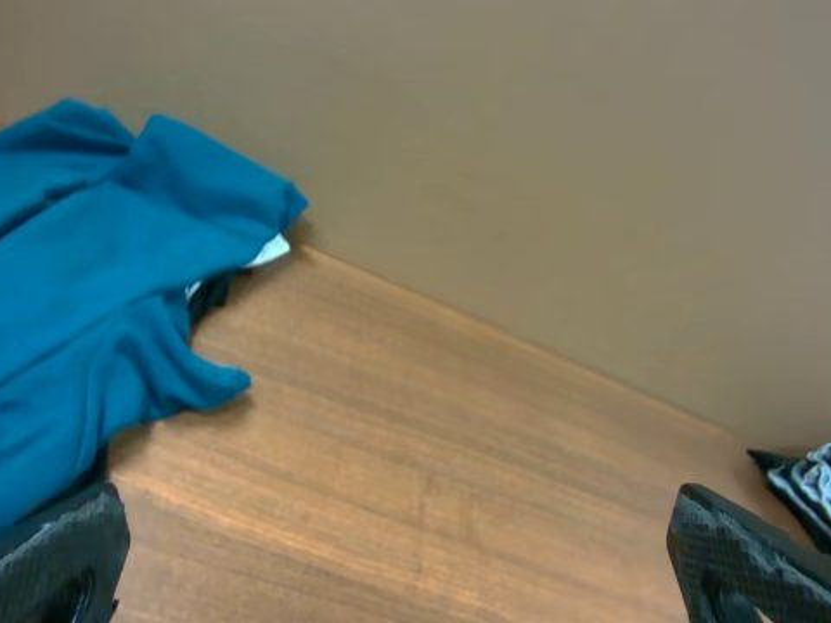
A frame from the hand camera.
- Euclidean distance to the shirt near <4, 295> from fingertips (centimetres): 32.7
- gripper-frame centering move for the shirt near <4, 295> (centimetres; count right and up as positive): -23.1, -6.1
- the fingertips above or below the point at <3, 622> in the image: above
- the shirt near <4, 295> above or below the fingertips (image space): above
